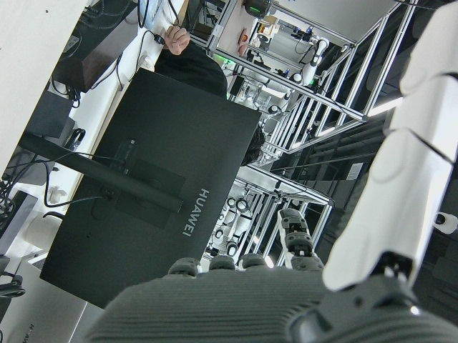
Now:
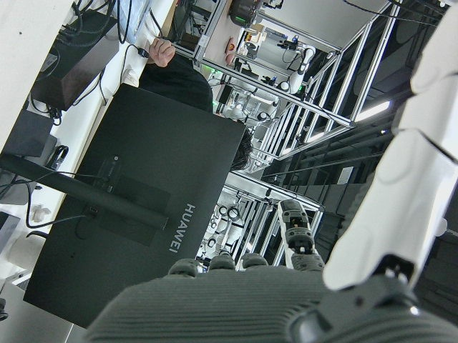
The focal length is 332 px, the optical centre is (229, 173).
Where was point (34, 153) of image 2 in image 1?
[54, 134]
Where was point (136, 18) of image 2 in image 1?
[154, 4]
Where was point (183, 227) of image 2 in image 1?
[197, 211]
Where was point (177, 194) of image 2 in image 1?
[192, 178]
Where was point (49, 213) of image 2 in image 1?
[65, 195]
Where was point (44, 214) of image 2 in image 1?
[60, 196]
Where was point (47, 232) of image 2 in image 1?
[63, 213]
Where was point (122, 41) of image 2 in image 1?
[140, 25]
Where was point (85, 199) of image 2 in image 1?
[103, 179]
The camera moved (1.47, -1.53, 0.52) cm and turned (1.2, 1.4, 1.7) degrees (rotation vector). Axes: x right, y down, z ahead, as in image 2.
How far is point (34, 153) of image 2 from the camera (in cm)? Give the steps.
Same point in image 1: (54, 134)
Lens distortion: small
Corrected for the turn = (54, 134) rotated by (-1.2, -1.4, -1.7) degrees = (43, 146)
Shift in x = 43 - 34 = 9 px, too small to triangulate
Estimated depth ≈ 65.5 cm
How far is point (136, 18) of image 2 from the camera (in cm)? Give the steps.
Same point in image 1: (154, 4)
Lens distortion: small
Corrected for the turn = (154, 4) rotated by (-1.2, -1.4, -1.7) degrees = (141, 14)
Shift in x = 141 - 136 = 5 px, too small to triangulate
Estimated depth ≈ 87.4 cm
